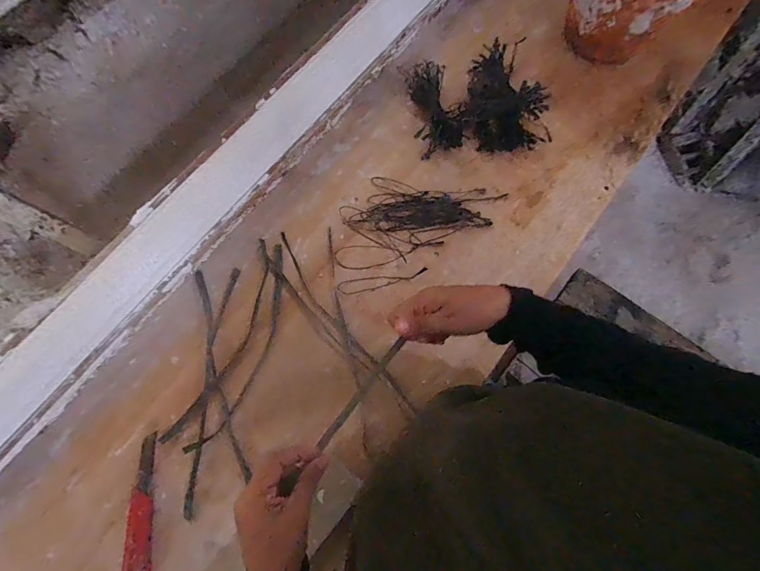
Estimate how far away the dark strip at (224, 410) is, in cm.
54.6
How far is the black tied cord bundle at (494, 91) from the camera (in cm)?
66.4
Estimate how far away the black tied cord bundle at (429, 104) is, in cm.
66.4
